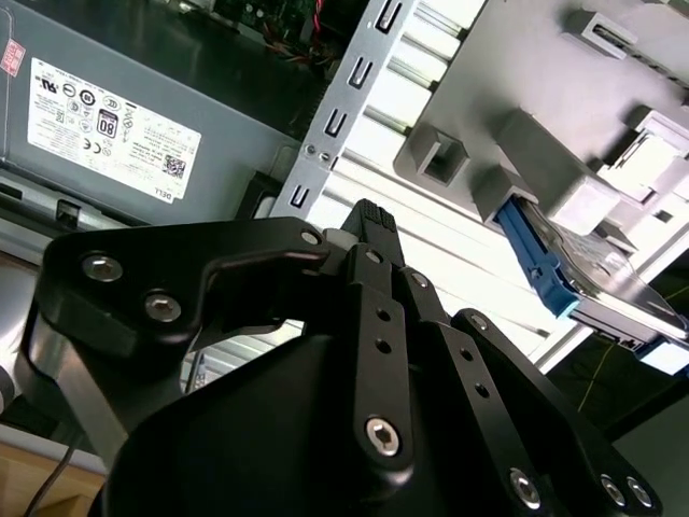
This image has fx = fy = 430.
- From the camera, how far is the disk near <587, 275> in cm? Number only.
= 25.1
- Is the surface at <596, 391> more in the foreground than the surface at <188, 102>?
= No.
- Let me check the distance from the disk near <587, 275> to the surface at <596, 391>. [cm] Number only.
= 171.2
- Find the depth of the surface at <305, 50>. [cm] Number only.
= 30.0
- Does the surface at <197, 177> lie farther from the camera than the surface at <367, 411>?
= Yes.
